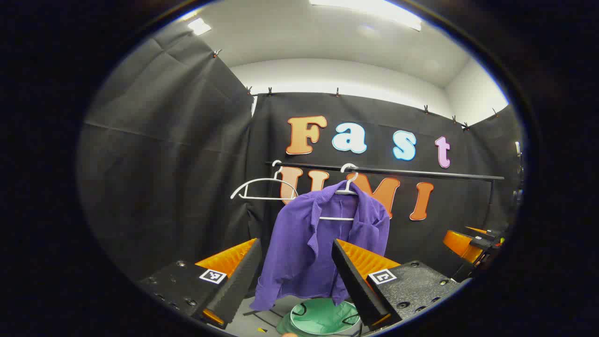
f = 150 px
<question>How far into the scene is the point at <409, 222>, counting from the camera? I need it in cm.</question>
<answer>71.6cm</answer>
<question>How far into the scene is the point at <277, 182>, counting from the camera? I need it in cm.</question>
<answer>103.8cm</answer>
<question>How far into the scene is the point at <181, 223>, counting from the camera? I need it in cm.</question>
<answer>50.0cm</answer>
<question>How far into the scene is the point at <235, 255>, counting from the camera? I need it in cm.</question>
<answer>9.9cm</answer>
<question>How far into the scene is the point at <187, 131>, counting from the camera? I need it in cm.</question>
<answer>54.5cm</answer>
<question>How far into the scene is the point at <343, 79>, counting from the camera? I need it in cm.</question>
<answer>152.1cm</answer>
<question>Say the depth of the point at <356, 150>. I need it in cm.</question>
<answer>89.0cm</answer>
